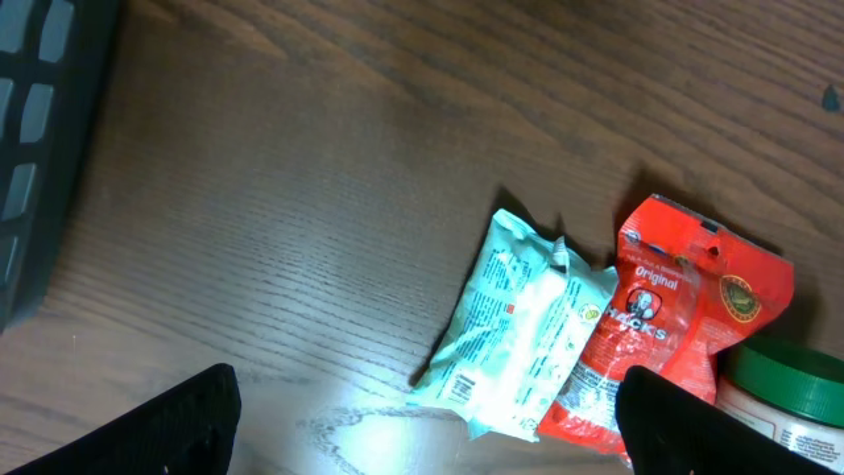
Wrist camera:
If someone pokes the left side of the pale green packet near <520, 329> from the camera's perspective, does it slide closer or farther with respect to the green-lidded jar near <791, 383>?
closer
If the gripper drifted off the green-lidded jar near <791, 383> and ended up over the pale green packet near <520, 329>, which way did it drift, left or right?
left
